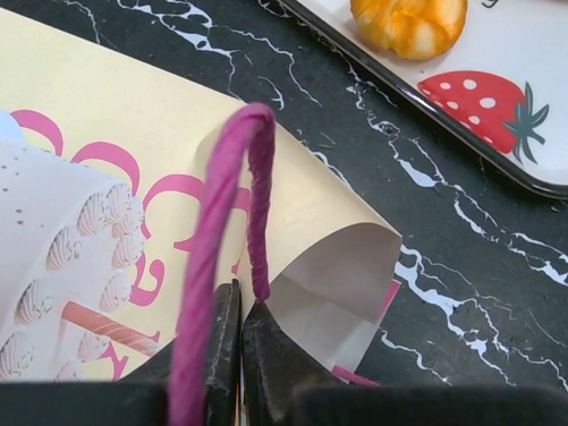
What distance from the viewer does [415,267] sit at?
30.2cm

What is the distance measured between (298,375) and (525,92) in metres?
0.312

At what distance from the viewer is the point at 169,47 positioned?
330mm

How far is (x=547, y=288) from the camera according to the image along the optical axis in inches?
11.97

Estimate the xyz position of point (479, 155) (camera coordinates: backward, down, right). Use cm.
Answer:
(-32.3, -3.6, 12.3)

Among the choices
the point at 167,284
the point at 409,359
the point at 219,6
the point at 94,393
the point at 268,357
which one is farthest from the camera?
the point at 219,6

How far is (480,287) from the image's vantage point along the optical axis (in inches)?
11.88

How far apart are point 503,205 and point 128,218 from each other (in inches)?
9.45

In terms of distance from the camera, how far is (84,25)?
0.331m

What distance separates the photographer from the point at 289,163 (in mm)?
156

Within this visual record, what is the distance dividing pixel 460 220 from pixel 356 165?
0.072 meters

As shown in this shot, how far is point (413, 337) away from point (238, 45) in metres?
0.218

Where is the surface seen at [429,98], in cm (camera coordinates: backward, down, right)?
(-31.6, -7.1, 9.0)

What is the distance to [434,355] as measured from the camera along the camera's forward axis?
0.953ft

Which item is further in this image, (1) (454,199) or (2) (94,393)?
(1) (454,199)

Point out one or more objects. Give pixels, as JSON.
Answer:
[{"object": "pink string handle", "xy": [211, 257]}]

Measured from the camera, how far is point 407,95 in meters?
0.313

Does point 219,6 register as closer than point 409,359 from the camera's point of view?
No
